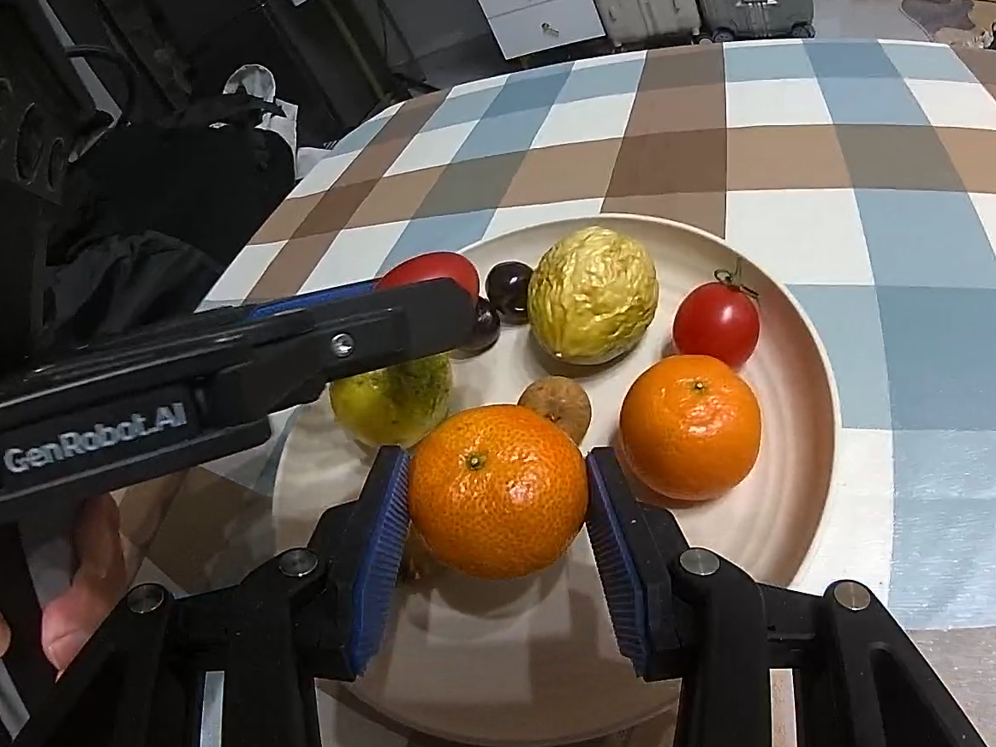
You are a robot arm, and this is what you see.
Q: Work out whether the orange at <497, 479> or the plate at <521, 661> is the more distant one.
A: the plate
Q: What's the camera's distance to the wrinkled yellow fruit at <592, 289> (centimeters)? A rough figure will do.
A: approximately 17 cm
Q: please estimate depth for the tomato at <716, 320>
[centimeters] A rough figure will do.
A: approximately 15 cm
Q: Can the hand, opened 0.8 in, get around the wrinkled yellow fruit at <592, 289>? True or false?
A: false
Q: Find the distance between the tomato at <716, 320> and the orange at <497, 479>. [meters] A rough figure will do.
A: approximately 0.09 m
